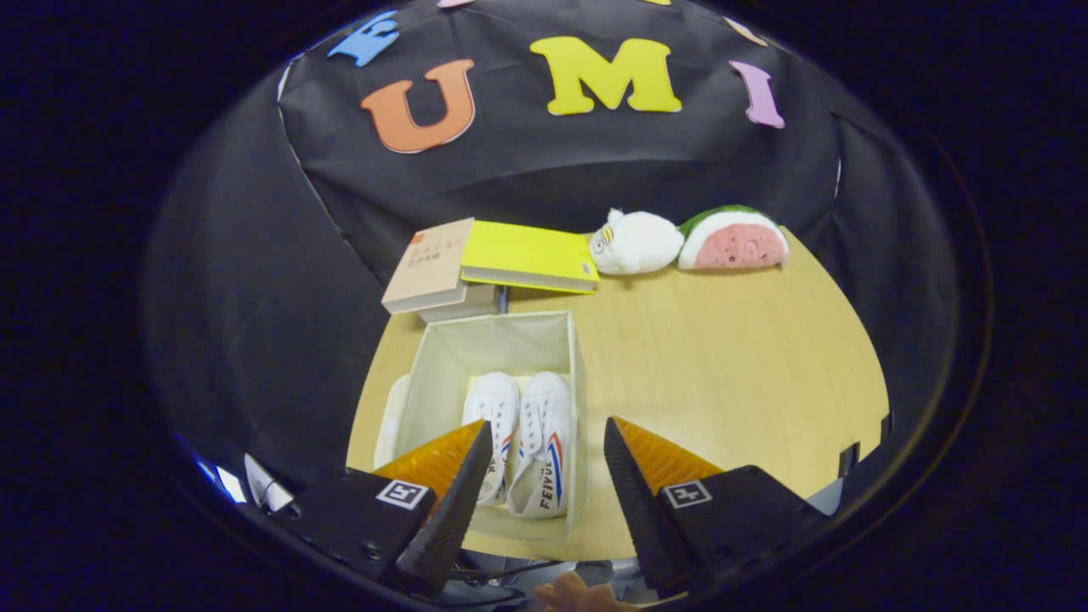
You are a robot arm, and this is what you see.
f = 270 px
[request] Which is closer: the watermelon toy seen at (734,239), the white shoe seen at (493,396)?
[reply] The white shoe
[request] What's your best estimate of how long the yellow book seen at (519,256) is?
[reply] 256 mm
[request] what is distance of the yellow book seen at (519,256) to the camera
[reply] 498 mm
[request] What distance is the white plush seen at (636,243) from the camera at?
[reply] 484 mm
